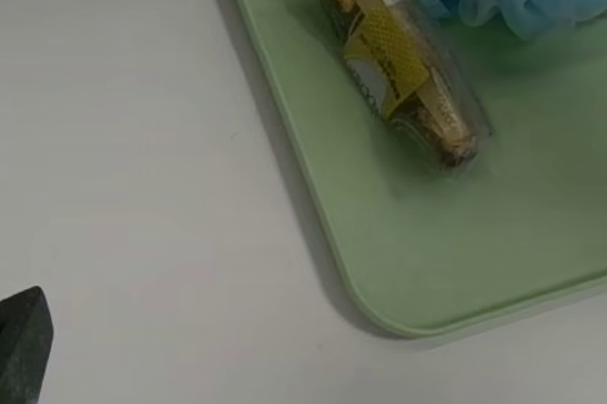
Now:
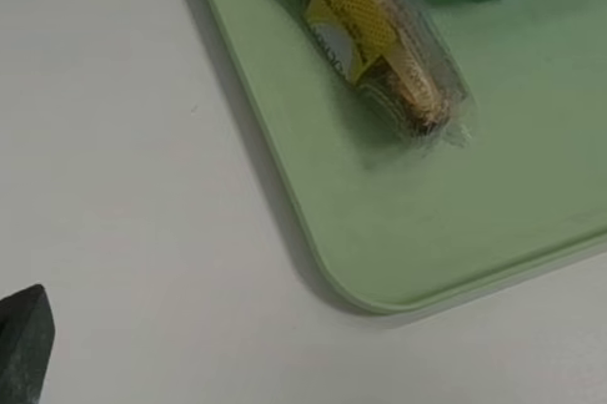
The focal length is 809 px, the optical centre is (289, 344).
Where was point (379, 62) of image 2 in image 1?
[411, 98]
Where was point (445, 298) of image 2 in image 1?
[468, 324]
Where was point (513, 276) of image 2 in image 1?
[534, 306]
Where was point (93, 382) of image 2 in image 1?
[126, 389]
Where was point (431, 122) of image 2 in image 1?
[459, 156]
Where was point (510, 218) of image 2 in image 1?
[532, 251]
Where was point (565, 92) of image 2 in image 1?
[588, 134]
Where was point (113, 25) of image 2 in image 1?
[160, 55]
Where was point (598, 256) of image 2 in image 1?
out of view
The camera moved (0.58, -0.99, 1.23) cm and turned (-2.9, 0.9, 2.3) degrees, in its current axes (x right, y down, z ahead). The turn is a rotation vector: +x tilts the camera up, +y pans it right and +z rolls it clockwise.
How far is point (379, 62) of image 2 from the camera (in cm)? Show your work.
Same point in image 1: (411, 98)
Lens distortion: small
Without the rotation = (411, 98) rotated by (2.9, -0.9, -2.3) degrees = (389, 49)
Shift in y = 49 − 62 = -13 px
Pixels from centre = 49 − 344 = -295 px
Depth = (focal length × move down − pixels from centre × move ahead) / shift = (809 × (-0.99) − (-295) × 1.23) / (-13) = (-800.91 − (-362.85)) / (-13) = -438.06 / (-13) = 33.7 cm
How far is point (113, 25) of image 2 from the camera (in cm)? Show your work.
Same point in image 1: (160, 55)
Lens distortion: small
Without the rotation = (160, 55) rotated by (2.9, -0.9, -2.3) degrees = (132, 13)
Shift in x = 132 − 113 = 19 px
Pixels from centre = 132 − 289 = -157 px
Depth = (focal length × move right − pixels from centre × move ahead) / shift = (809 × 0.58 − (-157) × 1.23) / 19 = (469.22 − (-193.11)) / 19 = 662.33 / 19 = 34.9 cm
